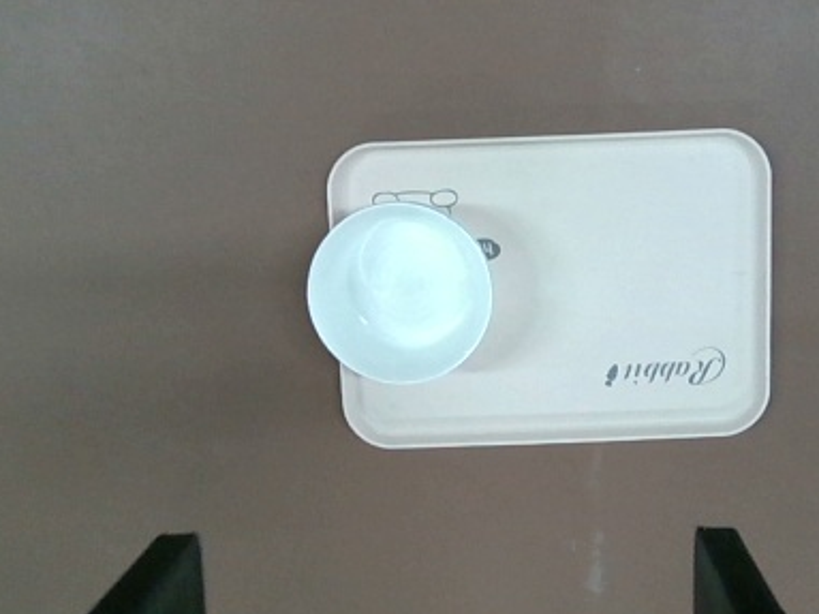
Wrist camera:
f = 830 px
tool tip to the tray at pixel (623, 242) = 17.0 inches
